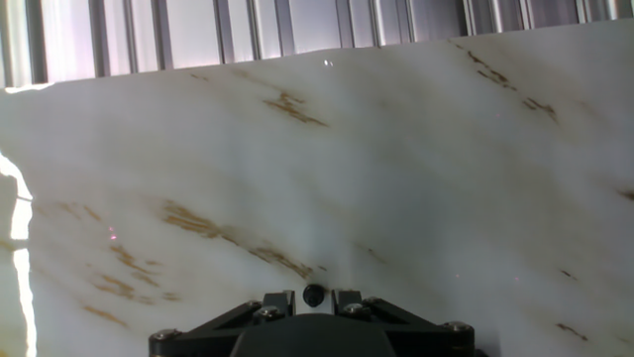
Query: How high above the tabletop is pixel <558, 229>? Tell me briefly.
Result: Measured up from the tabletop, pixel <558, 229> is at 0.00 m.
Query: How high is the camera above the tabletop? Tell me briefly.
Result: The camera is 0.29 m above the tabletop.
